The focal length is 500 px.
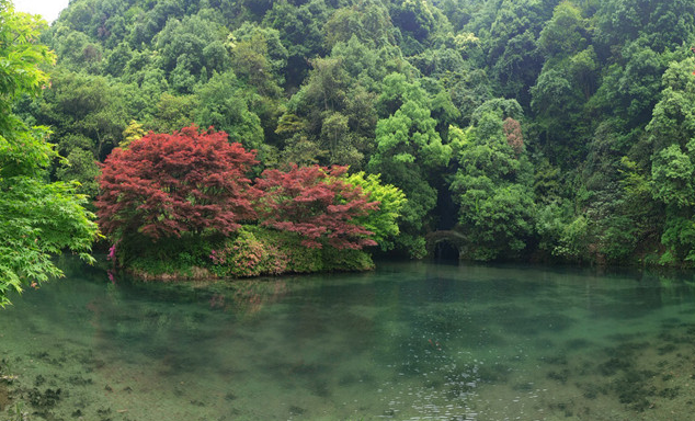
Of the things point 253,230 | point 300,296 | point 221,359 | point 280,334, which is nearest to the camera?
point 221,359

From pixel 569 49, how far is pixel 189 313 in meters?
28.9

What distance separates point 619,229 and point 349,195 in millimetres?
14346

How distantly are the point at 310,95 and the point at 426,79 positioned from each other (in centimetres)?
852

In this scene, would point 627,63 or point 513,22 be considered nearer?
point 627,63

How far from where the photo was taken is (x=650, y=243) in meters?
25.4

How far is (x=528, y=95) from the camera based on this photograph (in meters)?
35.1

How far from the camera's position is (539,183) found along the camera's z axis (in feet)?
96.2

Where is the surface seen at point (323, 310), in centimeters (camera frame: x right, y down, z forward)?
(-60, 253, 1262)

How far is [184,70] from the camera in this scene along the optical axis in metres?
32.1

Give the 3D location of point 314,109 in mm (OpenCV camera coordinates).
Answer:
(-1925, -5805, 29029)

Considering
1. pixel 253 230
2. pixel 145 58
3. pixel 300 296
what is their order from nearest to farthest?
pixel 300 296
pixel 253 230
pixel 145 58

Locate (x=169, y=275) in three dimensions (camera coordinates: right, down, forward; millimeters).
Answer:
(-6295, 2308, 17708)

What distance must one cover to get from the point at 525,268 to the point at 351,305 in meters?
13.8

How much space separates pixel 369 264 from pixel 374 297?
761 cm

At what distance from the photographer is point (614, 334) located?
33.8ft

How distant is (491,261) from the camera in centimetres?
2766

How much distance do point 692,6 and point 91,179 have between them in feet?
106

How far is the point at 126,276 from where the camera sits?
17.9 meters

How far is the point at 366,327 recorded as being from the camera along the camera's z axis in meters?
11.0

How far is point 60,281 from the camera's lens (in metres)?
16.6

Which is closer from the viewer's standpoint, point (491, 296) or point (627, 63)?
point (491, 296)

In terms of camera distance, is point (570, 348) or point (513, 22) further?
point (513, 22)
